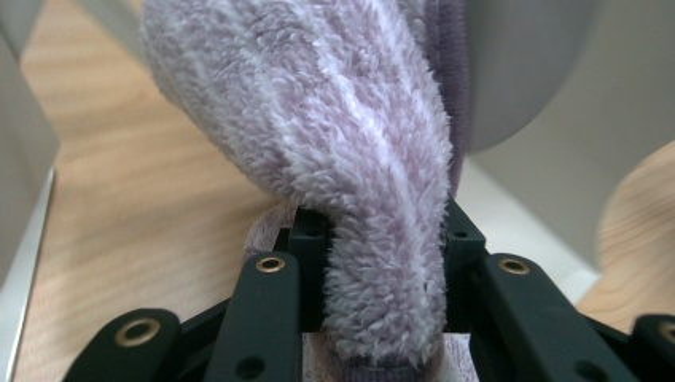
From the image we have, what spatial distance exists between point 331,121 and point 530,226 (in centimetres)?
17.4

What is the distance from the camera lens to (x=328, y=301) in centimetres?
7.8

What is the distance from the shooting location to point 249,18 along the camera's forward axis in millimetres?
81

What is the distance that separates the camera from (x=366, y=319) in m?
0.07

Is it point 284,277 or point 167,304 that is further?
point 167,304

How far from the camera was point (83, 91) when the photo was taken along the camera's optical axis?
21.1 centimetres

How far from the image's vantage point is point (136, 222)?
15.9 cm

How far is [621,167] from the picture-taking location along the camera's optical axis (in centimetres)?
26.2

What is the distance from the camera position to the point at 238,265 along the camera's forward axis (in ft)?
0.51

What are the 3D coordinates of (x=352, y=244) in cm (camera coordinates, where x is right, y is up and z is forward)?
(0.3, -1.2, 7.7)

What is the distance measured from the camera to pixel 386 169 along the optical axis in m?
0.08

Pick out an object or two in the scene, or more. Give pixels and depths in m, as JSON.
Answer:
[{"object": "fluffy lilac sock", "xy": [335, 150], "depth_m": 0.078}]

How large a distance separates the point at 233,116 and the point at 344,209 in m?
0.04

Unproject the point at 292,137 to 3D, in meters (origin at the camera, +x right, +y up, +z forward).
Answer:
(-0.011, 0.013, 0.080)

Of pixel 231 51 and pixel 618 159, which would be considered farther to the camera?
pixel 618 159

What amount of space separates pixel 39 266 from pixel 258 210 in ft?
0.30

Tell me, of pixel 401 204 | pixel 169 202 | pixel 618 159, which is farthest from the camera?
pixel 618 159

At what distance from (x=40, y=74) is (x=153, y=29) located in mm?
193
